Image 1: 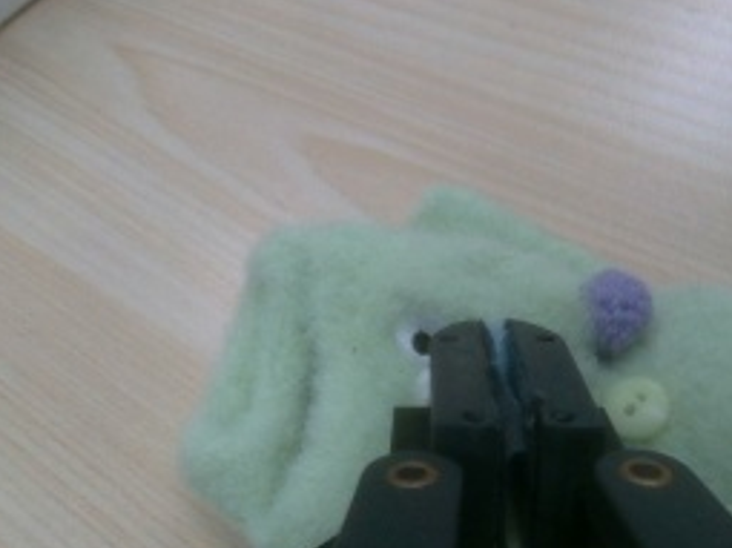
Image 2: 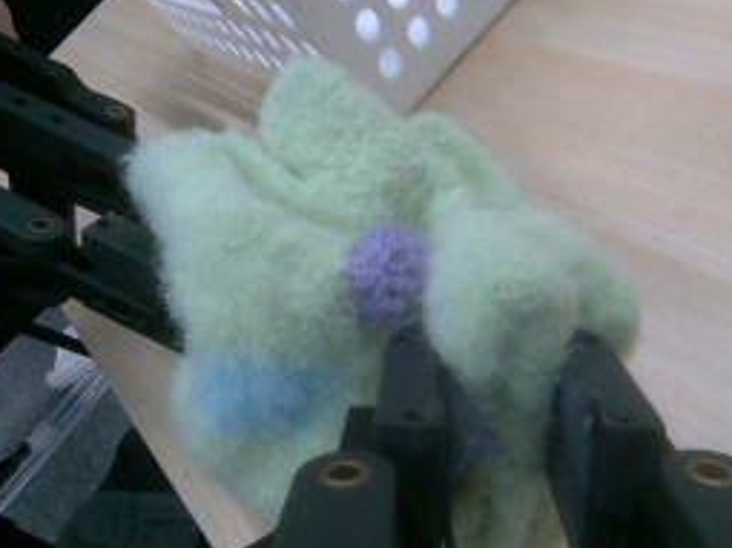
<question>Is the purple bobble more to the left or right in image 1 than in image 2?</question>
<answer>Right</answer>
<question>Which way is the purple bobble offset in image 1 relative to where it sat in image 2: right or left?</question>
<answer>Right</answer>
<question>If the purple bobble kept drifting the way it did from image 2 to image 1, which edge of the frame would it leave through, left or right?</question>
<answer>Right</answer>
